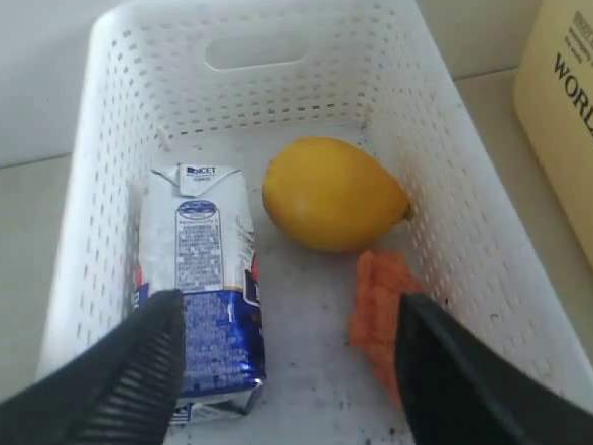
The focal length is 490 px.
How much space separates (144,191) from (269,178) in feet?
0.188

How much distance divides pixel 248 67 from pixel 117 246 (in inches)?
4.75

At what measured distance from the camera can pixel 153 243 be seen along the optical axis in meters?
0.200

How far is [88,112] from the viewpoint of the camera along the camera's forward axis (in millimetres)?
189

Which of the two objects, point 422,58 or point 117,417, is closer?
point 117,417

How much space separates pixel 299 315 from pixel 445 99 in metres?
0.115

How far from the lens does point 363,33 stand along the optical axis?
0.250 meters

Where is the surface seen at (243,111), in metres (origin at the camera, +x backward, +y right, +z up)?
(-0.283, -0.031, 0.064)

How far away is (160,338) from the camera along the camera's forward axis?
10.0cm

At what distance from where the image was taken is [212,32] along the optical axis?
238 mm

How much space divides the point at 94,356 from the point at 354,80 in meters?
0.225

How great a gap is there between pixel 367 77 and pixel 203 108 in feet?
0.306

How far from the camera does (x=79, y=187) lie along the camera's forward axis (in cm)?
17.1

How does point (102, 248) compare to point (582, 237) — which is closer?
point (102, 248)

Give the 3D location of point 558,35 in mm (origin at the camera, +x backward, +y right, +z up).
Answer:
(-237, 125, 89)

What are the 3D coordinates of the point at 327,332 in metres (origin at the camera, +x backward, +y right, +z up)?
(-0.230, 0.014, -0.050)

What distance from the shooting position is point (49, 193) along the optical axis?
275 mm

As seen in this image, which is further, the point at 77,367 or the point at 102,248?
the point at 102,248

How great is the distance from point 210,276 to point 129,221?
4.9 centimetres

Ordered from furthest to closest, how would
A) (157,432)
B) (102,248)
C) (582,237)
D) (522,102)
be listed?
1. (522,102)
2. (582,237)
3. (102,248)
4. (157,432)

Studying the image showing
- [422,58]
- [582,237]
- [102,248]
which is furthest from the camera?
[582,237]

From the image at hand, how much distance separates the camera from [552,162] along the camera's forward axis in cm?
26.0

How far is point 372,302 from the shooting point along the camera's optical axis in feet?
0.703
